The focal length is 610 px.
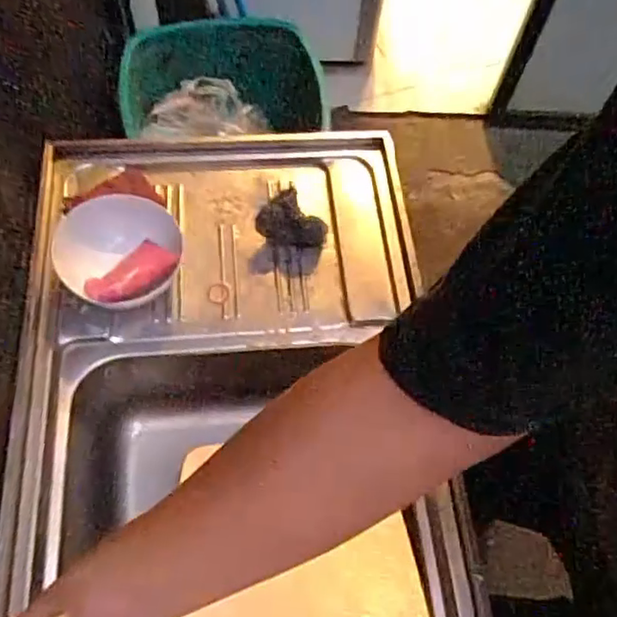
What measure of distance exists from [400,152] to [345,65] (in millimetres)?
333

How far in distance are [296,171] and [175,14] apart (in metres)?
0.816

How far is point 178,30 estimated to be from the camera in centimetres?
127.0

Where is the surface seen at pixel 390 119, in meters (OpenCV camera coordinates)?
(0.261, -0.600, 1.940)

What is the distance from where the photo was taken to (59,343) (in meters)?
0.722

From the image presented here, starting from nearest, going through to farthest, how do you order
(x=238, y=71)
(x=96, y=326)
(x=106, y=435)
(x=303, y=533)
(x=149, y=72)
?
(x=303, y=533) → (x=96, y=326) → (x=106, y=435) → (x=149, y=72) → (x=238, y=71)

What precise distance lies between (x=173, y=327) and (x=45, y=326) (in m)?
0.151

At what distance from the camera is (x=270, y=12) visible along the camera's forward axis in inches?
85.39

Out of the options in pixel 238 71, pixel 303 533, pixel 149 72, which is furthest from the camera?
pixel 238 71

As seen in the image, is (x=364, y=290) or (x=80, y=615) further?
(x=364, y=290)

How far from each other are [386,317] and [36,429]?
432 millimetres

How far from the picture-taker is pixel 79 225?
29.27 inches

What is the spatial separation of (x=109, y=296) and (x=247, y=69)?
88.6 cm

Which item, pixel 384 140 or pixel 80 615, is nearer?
pixel 80 615

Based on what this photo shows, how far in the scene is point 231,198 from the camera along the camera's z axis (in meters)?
0.841

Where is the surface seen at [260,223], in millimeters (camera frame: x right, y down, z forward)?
(-60, -107, 774)

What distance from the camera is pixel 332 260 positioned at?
0.797 meters

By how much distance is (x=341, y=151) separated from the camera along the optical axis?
0.872 metres

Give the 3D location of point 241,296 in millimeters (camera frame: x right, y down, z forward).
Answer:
(-84, -15, 770)

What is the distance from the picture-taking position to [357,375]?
0.329m

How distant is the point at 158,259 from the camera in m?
0.714

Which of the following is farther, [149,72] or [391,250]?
[149,72]

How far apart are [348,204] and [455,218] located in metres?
1.075
